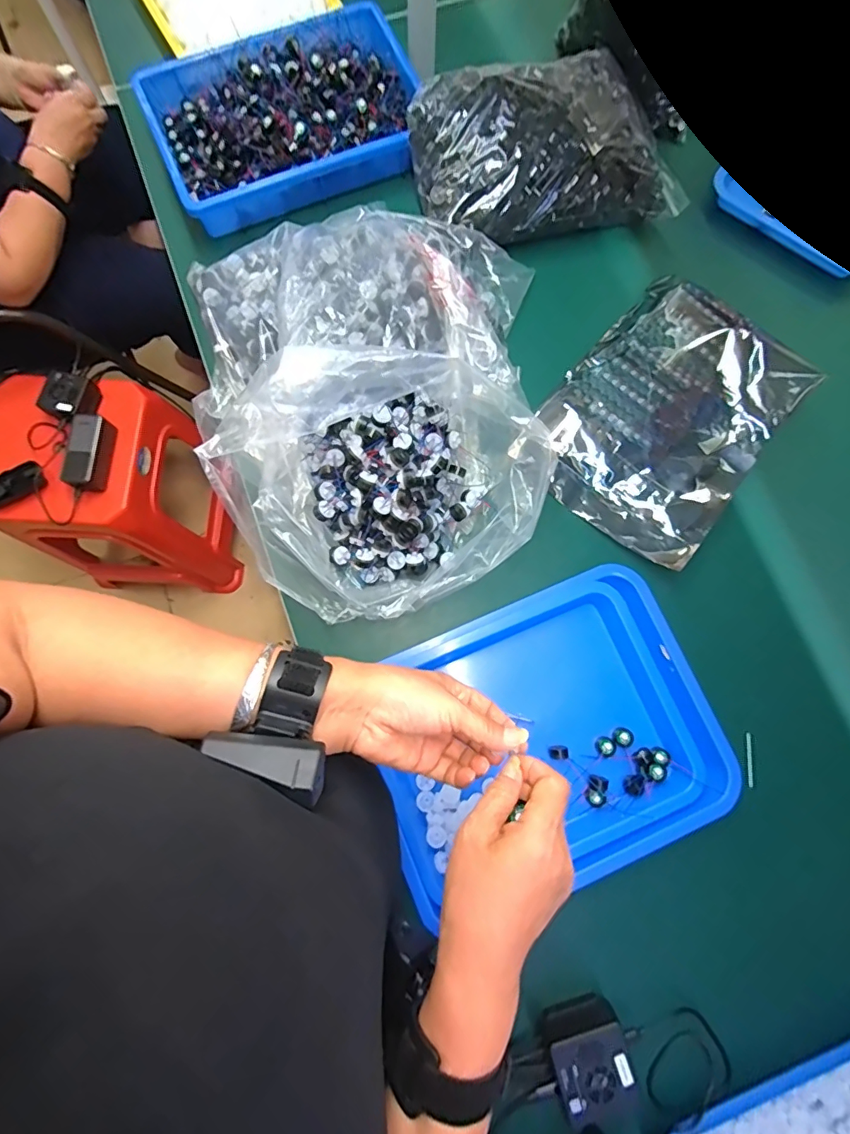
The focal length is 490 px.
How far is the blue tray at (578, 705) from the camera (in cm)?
56.0
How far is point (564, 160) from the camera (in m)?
0.610
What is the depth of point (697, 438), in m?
0.594
